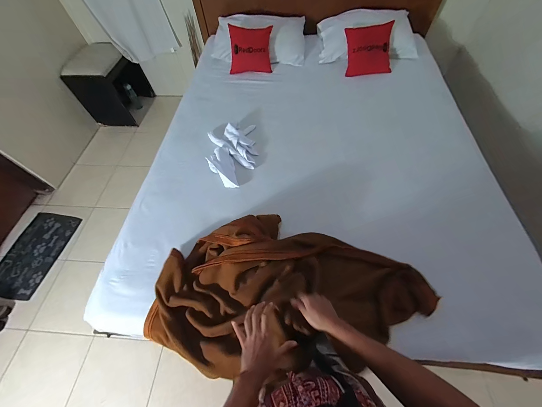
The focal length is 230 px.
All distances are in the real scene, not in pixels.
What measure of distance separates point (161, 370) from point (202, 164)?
1082 mm

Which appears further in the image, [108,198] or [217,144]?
[108,198]

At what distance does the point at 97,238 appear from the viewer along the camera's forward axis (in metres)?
1.669

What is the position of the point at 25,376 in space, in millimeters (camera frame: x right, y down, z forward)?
(-1364, 964, 1266)

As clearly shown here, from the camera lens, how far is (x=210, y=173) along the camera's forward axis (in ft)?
3.430

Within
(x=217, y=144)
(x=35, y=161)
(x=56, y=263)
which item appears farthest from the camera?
(x=35, y=161)

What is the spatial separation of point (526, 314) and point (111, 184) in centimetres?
244.4

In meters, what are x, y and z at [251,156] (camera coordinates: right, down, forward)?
(-0.095, -0.224, 1.084)

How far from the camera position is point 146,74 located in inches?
89.11

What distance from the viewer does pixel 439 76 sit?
4.616ft

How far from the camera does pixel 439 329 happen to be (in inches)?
38.26

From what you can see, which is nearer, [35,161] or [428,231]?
[428,231]

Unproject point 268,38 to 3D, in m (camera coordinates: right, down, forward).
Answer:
(-0.017, -1.021, 1.408)

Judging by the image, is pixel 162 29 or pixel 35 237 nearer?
pixel 35 237

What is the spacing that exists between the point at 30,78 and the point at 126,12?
882mm

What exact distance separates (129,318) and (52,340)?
2.930 ft

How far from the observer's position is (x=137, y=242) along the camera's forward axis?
902 mm

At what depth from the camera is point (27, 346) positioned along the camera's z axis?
1323mm

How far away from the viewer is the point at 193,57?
2013 mm

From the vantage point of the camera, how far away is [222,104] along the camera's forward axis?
1.265m

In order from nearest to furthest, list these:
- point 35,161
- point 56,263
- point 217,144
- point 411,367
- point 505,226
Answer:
point 411,367, point 505,226, point 217,144, point 56,263, point 35,161

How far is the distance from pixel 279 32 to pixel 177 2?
2.810 ft

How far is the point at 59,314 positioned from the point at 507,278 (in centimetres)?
226.7
